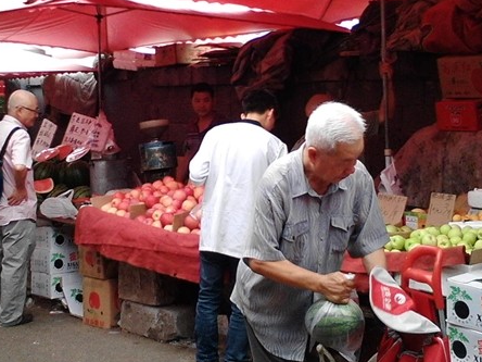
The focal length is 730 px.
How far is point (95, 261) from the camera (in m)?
6.047
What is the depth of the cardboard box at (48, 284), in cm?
666.8
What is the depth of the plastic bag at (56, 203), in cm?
644.5
